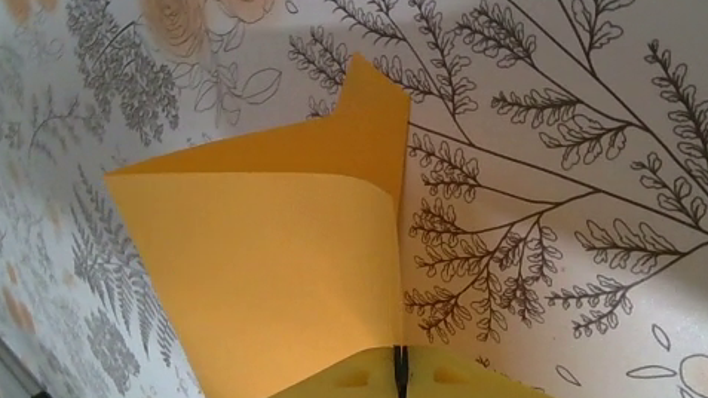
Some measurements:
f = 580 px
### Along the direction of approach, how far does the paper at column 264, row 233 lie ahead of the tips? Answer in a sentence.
Moving straight along its axis, the tool tip reaches the level of the paper at column 264, row 233 after 0.035 meters.

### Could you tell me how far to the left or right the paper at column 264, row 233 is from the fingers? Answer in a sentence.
The lateral shift required before the jaws line up with the paper at column 264, row 233 is 0.028 meters to the left.

